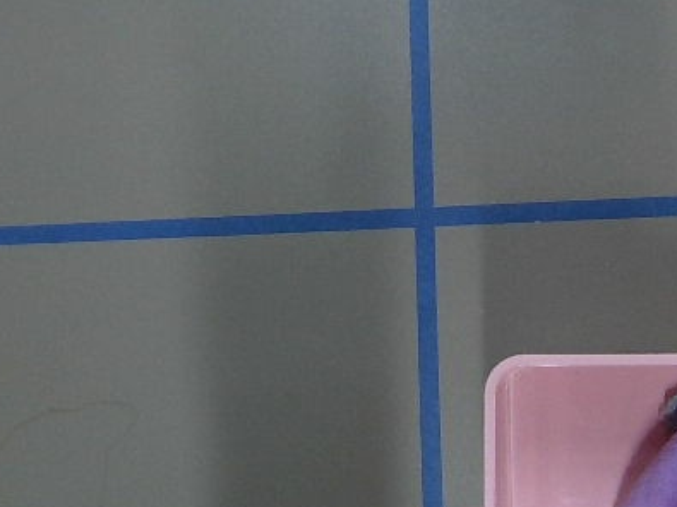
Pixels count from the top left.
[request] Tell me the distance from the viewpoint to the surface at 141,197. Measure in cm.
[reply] 42.8 cm
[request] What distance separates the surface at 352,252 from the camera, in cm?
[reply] 40.5 cm
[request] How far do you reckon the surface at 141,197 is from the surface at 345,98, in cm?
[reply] 11.9 cm
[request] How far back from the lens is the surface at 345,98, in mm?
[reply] 410 mm
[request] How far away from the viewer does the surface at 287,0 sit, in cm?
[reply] 41.9 cm
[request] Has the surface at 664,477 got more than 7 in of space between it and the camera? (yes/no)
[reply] Yes
